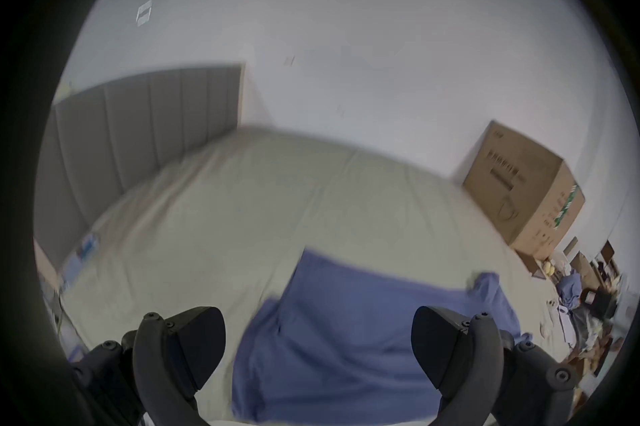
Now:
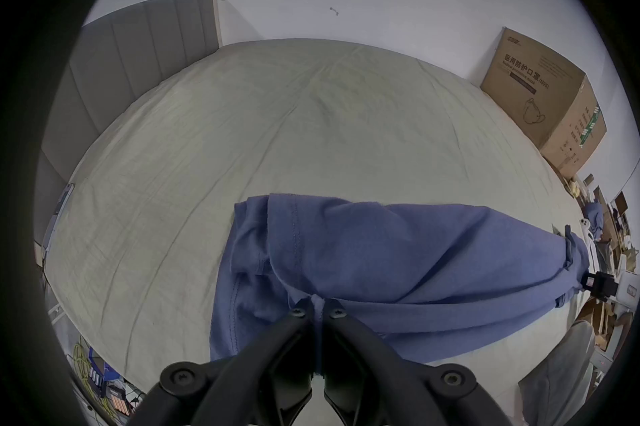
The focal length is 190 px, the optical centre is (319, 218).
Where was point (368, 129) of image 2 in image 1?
[336, 275]
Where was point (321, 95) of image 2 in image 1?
[310, 236]
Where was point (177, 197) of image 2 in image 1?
hidden
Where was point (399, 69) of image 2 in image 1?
[383, 188]
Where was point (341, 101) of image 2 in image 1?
[323, 244]
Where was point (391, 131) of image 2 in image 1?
[353, 276]
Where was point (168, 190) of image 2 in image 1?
[202, 301]
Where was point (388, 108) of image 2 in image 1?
[357, 250]
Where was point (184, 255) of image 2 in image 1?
hidden
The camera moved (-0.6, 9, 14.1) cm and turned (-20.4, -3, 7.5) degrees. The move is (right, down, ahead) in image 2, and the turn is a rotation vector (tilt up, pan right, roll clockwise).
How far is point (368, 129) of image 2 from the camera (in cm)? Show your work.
Match in image 1: (336, 275)
Lens distortion: too large to triangulate
Estimated depth ≈ 22.3 cm
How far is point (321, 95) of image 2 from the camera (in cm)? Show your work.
Match in image 1: (310, 236)
Lens distortion: too large to triangulate
Estimated depth ≈ 26.5 cm
